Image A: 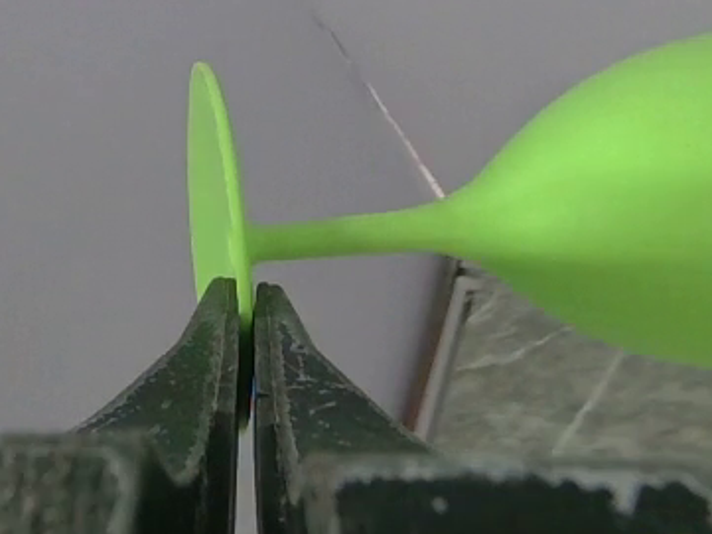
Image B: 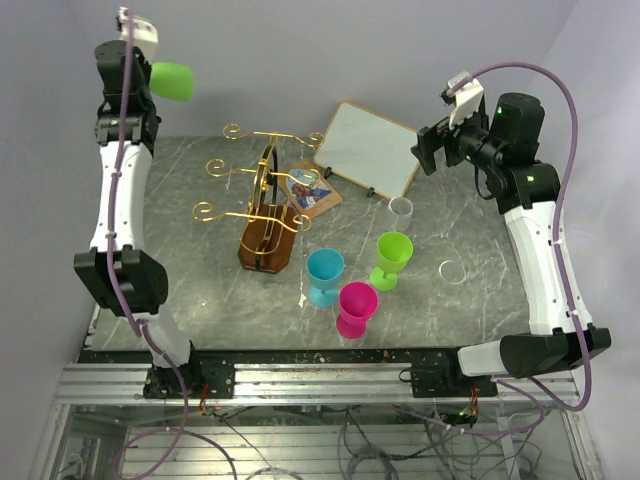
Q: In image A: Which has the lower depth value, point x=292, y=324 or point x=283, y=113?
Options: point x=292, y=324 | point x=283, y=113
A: point x=292, y=324
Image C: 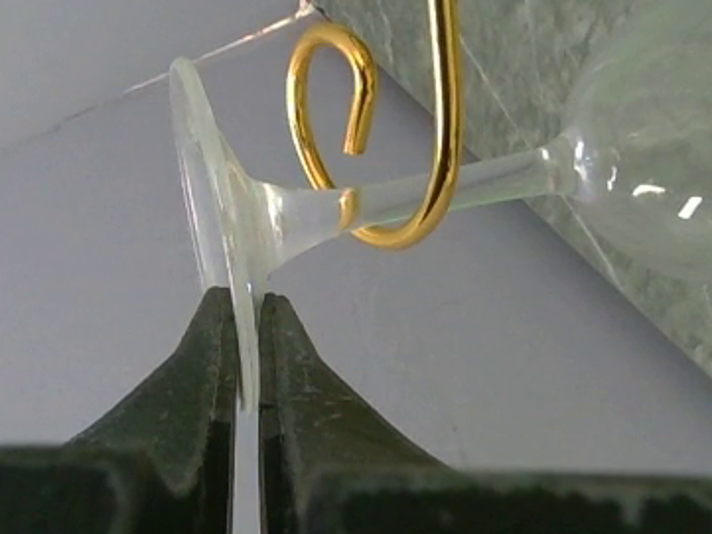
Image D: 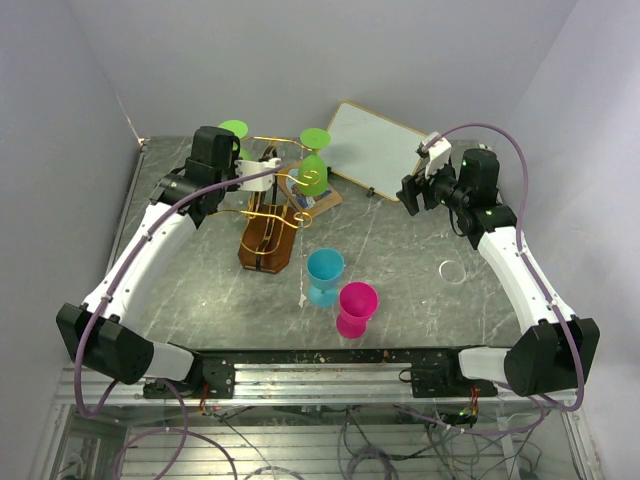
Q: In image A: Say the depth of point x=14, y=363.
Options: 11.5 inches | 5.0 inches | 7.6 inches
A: 11.5 inches
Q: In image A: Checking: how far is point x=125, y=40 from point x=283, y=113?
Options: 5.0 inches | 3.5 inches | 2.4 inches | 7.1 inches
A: 5.0 inches
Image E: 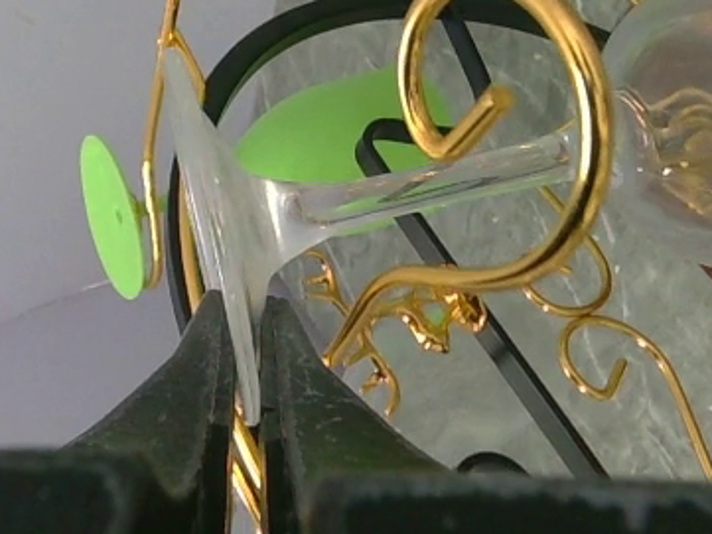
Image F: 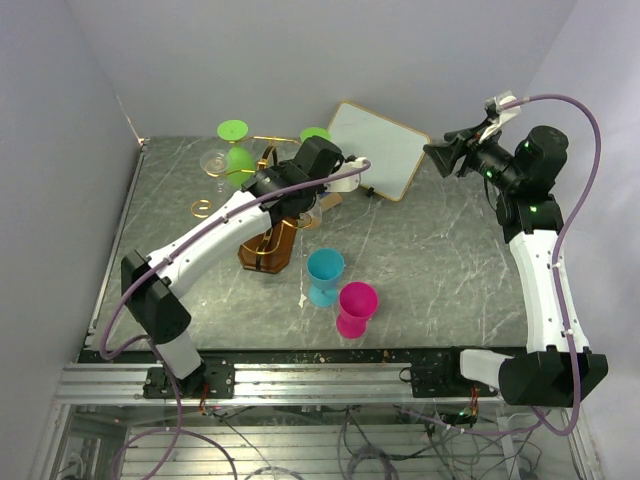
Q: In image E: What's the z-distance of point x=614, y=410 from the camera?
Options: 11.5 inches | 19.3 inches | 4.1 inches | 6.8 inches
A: 19.3 inches
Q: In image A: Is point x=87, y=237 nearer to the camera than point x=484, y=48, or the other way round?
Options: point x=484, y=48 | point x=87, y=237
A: point x=87, y=237
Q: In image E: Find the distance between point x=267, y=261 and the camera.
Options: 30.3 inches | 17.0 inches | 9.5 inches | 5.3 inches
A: 5.3 inches
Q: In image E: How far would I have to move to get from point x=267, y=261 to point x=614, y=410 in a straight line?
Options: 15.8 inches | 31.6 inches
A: 15.8 inches
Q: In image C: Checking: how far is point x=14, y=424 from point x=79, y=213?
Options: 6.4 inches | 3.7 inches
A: 6.4 inches
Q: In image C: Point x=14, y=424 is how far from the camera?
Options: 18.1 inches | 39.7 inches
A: 18.1 inches
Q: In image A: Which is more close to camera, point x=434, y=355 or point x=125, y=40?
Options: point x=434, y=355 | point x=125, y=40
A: point x=125, y=40
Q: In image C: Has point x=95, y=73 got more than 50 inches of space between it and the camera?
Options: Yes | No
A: No
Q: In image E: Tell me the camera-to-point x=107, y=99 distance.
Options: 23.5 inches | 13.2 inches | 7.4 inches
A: 23.5 inches
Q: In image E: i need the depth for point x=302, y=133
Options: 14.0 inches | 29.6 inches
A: 14.0 inches
